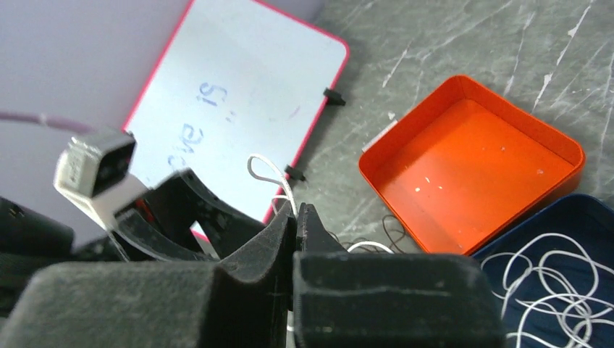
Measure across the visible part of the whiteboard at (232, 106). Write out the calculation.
Real size ≈ 29.2 cm
Edge pixels: (156, 68), (303, 142)
Size in the image = √((303 - 156)² + (142 - 68)²) = 165 px
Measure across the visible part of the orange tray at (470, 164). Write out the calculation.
Real size ≈ 19.5 cm
Edge pixels: (404, 226), (532, 116)
Size in the image = √((532 - 404)² + (226 - 116)²) = 169 px
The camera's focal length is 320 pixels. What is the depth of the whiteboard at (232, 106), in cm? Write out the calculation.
Distance from the camera = focal length × real size / size in the image = 320 × 29.2 / 165 = 56.6 cm
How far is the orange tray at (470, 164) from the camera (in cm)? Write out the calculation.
Distance from the camera = focal length × real size / size in the image = 320 × 19.5 / 169 = 36.9 cm
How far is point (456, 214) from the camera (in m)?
0.39
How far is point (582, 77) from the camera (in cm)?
37.8
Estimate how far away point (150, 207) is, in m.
0.25
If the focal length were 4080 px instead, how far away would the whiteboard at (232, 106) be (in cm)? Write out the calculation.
Distance from the camera = focal length × real size / size in the image = 4080 × 29.2 / 165 = 722.0 cm
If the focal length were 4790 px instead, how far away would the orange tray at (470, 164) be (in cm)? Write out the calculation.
Distance from the camera = focal length × real size / size in the image = 4790 × 19.5 / 169 = 552.7 cm
